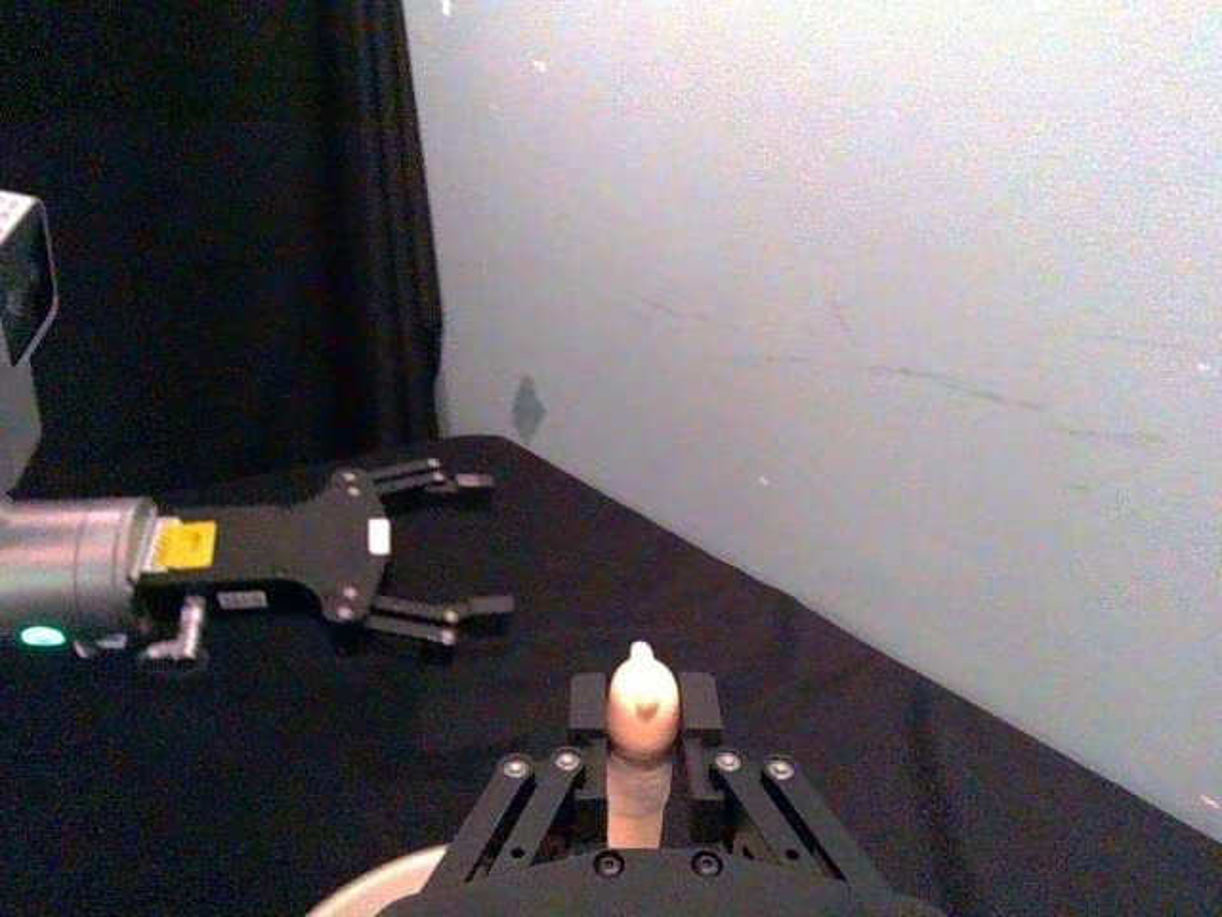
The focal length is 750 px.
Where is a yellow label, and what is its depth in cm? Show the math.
Pixel: (188, 543)
Edge pixels: (159, 545), (214, 545)
Size in pixels = 214 - 159 = 55 px
Actual size ≈ 2.1 cm
Depth = focal length · actual size / size in pixels = 750 · 2.1 / 55 = 28.6 cm
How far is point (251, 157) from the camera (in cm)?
82.8
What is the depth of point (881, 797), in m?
0.36
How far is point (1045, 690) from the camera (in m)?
0.40
